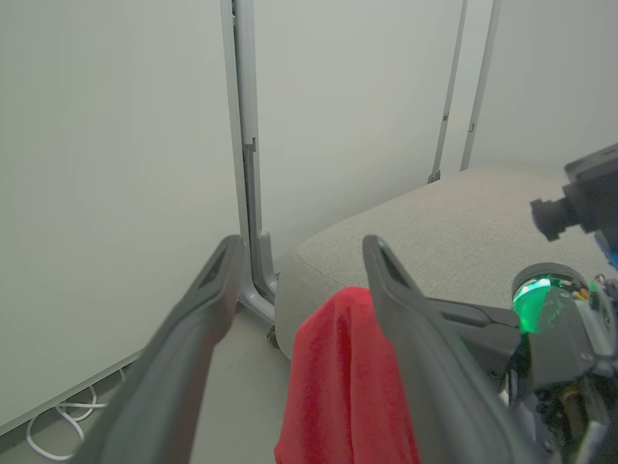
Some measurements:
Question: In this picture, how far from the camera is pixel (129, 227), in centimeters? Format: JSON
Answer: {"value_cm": 61.4}

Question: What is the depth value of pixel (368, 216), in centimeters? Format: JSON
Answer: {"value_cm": 70.4}

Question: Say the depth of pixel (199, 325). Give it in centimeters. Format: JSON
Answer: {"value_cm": 7.4}

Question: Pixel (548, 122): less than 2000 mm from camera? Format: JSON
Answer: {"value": true}

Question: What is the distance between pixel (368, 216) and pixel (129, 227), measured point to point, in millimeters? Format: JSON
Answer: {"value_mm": 496}

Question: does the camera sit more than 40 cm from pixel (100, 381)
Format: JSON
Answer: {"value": true}

